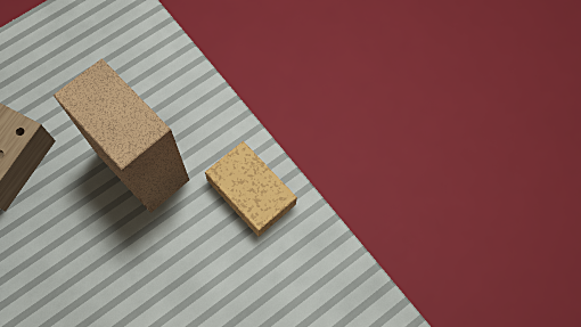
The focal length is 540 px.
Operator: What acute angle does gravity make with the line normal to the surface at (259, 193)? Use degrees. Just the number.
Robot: 0
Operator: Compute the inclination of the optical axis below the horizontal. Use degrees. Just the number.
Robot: 68
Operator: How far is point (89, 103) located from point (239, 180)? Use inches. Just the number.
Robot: 5.5
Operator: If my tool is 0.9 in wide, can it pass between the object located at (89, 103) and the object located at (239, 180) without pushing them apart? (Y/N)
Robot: N
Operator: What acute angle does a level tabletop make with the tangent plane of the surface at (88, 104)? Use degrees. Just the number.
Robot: 0
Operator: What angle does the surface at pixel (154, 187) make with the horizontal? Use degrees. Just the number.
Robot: 90
